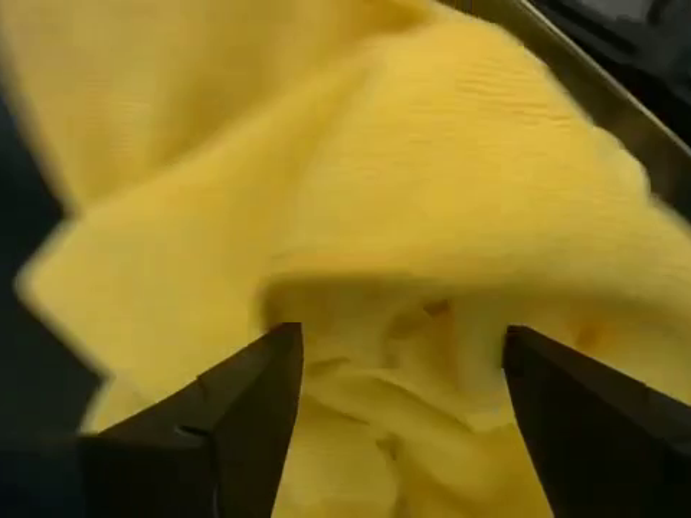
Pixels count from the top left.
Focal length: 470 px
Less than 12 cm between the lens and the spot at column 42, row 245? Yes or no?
no
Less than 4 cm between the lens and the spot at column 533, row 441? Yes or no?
no
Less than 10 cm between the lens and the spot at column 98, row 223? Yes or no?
no
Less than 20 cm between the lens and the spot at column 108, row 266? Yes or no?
yes
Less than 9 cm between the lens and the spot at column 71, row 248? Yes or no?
no
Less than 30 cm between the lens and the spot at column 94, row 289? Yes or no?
yes
